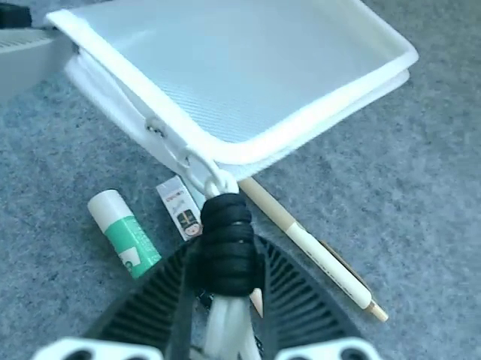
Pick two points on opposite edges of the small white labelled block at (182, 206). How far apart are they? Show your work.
Actual size ≈ 1.6 cm
Edges: (170, 214), (194, 201)
Size in pixels = sqrt((194 - 170)^2 + (214 - 201)^2) = 27 px
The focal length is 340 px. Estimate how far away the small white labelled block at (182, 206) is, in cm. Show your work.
Depth = focal length * actual size / size in pixels = 340 * 1.6 / 27 = 20.1 cm
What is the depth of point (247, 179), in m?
0.22
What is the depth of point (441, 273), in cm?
20.8
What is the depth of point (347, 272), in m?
0.20
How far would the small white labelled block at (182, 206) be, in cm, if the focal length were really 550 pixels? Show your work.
Depth = focal length * actual size / size in pixels = 550 * 1.6 / 27 = 32.6 cm
